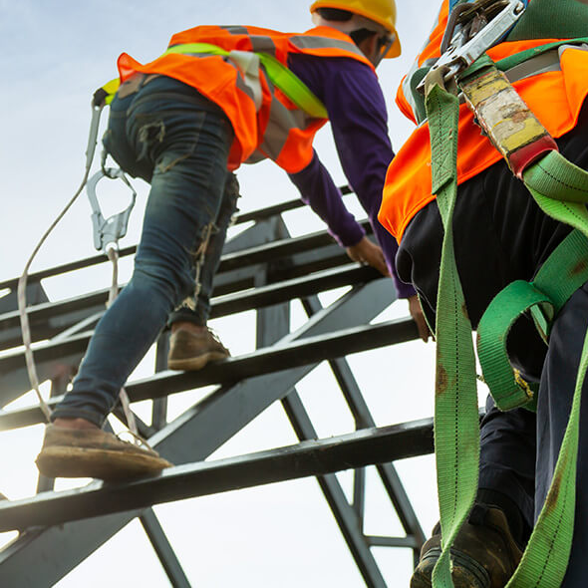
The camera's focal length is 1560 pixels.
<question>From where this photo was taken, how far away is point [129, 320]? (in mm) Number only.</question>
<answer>3573</answer>
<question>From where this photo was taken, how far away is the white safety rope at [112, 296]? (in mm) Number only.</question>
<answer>3818</answer>
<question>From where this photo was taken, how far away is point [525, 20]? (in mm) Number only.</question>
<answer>2543</answer>
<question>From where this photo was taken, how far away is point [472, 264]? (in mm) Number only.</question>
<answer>2470</answer>
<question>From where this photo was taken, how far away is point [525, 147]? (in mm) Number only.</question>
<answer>2299</answer>
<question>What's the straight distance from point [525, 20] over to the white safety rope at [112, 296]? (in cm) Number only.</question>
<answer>162.0</answer>
